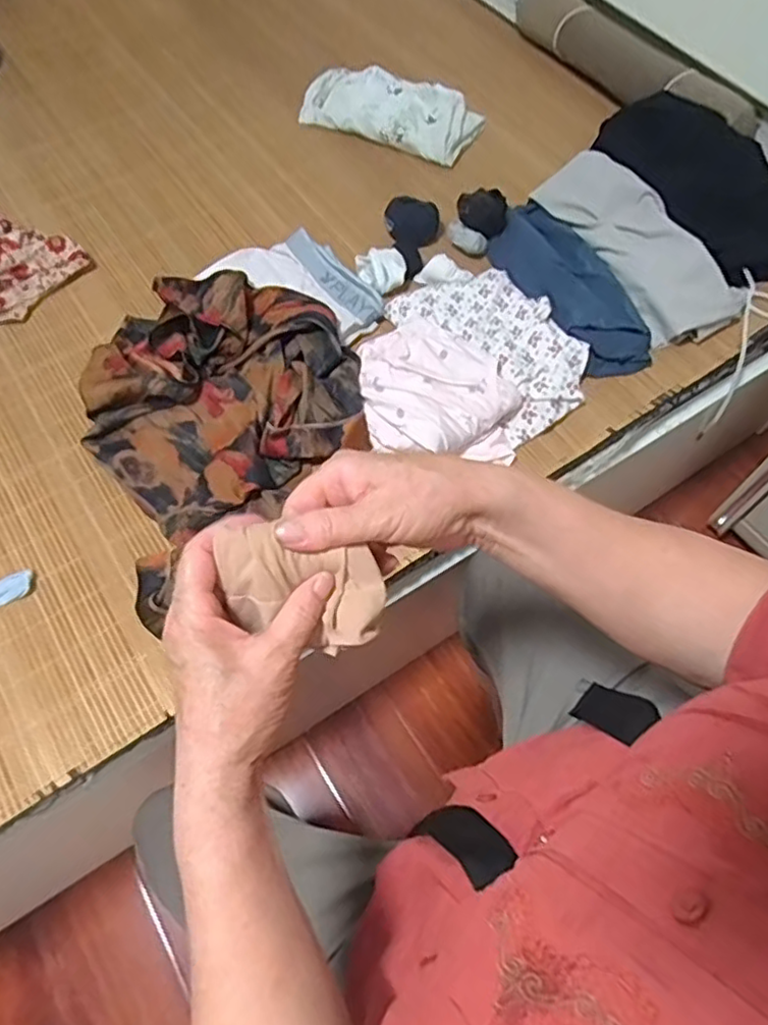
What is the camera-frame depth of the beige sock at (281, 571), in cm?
36.0
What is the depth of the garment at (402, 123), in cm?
109.3
